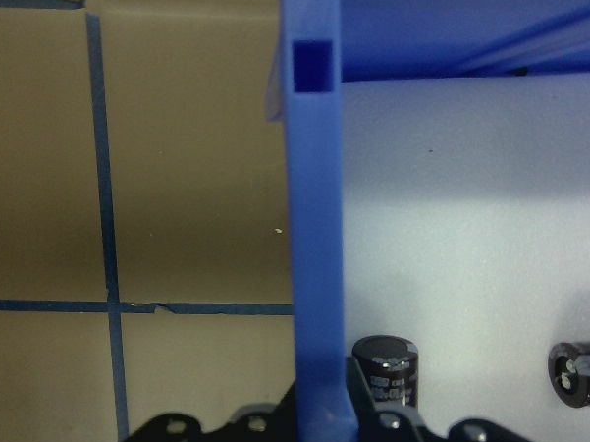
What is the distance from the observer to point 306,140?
0.303ft

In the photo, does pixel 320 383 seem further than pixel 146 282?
No

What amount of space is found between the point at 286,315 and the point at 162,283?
109mm

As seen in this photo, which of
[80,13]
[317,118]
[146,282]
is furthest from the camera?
[146,282]

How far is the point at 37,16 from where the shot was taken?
33.3cm

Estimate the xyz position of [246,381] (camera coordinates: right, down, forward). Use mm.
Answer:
(-43, 144, 407)

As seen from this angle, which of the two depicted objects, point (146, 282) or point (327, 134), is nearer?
point (327, 134)

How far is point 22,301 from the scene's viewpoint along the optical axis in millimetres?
384

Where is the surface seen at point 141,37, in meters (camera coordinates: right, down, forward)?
(-0.115, -0.137, 0.339)

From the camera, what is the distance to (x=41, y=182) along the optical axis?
14.22 inches

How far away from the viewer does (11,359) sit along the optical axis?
0.396m

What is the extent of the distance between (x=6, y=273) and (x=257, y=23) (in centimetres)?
28.9

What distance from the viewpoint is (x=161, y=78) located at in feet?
1.135

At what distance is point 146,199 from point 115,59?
10.9 centimetres

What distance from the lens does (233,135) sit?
35.7cm

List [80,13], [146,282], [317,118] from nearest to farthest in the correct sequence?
[317,118], [80,13], [146,282]

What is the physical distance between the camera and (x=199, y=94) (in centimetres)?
35.0

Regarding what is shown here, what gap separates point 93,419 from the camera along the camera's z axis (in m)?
0.411

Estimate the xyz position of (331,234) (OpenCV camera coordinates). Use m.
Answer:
(0.008, 0.003, 0.097)

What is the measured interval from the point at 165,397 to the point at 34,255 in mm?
166

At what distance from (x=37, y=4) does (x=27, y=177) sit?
130 mm

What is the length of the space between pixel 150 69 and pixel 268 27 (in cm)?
9.5

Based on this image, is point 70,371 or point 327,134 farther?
point 70,371
